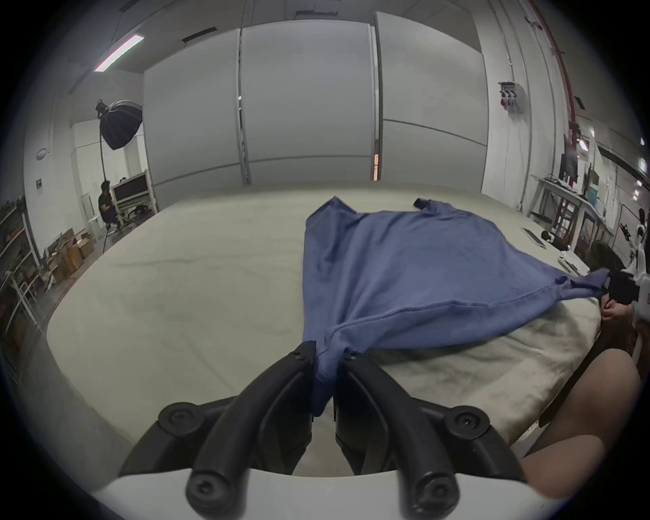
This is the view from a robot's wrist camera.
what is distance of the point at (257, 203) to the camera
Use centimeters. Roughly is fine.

~64 cm

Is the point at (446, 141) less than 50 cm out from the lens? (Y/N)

N

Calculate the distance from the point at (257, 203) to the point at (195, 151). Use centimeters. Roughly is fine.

~115 cm

